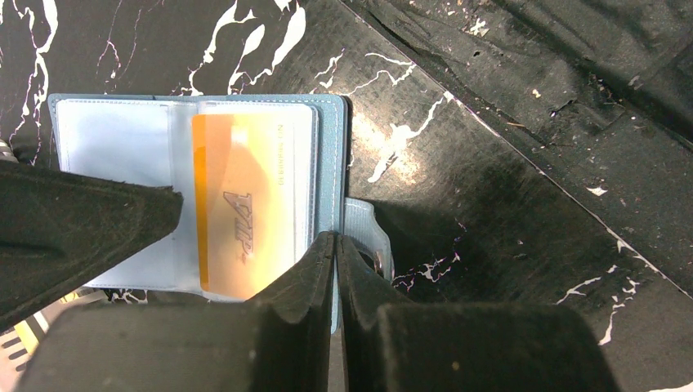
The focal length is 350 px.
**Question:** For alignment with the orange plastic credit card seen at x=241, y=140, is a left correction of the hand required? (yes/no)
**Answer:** Yes

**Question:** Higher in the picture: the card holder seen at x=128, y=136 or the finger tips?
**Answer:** The card holder seen at x=128, y=136 is higher in the picture.

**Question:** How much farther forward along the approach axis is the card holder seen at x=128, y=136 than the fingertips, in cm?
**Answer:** About 4.7 cm.

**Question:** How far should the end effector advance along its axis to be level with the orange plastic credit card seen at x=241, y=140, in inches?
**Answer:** I'd say 1.4 in.

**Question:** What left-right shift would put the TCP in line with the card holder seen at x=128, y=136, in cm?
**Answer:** 9.8 cm left, more or less.

